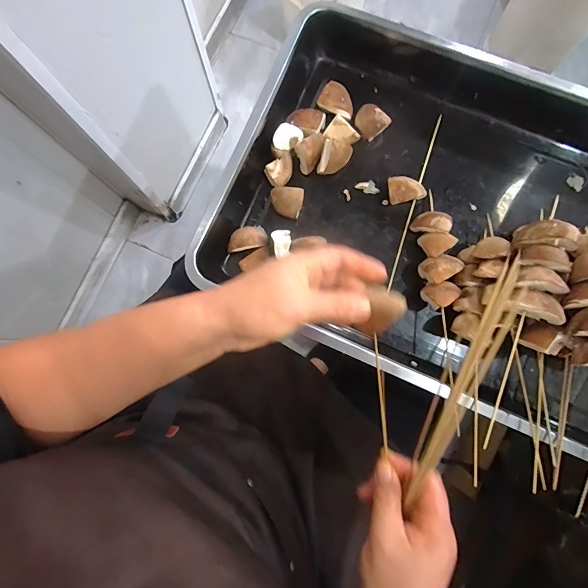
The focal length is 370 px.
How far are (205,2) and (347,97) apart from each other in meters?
0.958

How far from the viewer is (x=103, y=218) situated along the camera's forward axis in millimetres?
1034

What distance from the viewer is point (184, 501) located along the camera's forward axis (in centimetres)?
27.9

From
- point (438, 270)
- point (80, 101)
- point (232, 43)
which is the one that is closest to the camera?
point (438, 270)

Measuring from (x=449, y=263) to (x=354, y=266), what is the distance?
0.163 m

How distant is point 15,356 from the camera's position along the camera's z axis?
0.970ft

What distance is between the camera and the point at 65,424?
297 mm

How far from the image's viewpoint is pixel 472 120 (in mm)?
483

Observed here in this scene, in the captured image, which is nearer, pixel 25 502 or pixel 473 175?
pixel 25 502

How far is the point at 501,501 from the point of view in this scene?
0.692 metres

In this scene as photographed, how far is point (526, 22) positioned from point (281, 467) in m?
1.335

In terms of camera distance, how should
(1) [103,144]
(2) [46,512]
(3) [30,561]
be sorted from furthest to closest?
(1) [103,144] > (2) [46,512] > (3) [30,561]

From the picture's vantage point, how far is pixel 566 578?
2.081 feet

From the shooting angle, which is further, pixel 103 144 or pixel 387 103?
pixel 103 144

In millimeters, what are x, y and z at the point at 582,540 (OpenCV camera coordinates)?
(489, 417, 630)

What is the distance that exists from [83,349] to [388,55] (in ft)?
1.846

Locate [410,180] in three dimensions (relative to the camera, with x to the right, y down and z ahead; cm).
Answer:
(14.7, -14.3, 46.0)

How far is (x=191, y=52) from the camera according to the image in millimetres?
868

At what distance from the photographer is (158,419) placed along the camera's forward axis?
393mm

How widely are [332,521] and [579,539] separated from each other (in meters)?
0.498

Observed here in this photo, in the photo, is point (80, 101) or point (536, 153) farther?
point (80, 101)

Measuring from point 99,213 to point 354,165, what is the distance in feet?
2.664

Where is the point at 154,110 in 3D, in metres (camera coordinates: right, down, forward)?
(-0.326, -0.430, 0.847)
